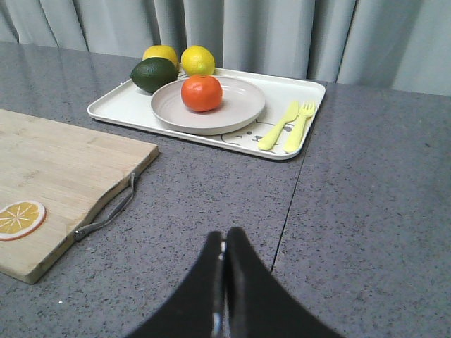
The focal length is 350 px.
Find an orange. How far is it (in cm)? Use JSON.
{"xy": [201, 89], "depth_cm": 57.1}
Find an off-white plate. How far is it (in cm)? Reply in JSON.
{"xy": [243, 98], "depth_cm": 64.9}
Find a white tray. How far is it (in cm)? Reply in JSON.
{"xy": [124, 105], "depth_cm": 63.8}
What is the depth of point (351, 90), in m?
0.678
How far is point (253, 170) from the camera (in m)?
0.483
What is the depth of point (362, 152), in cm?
51.3
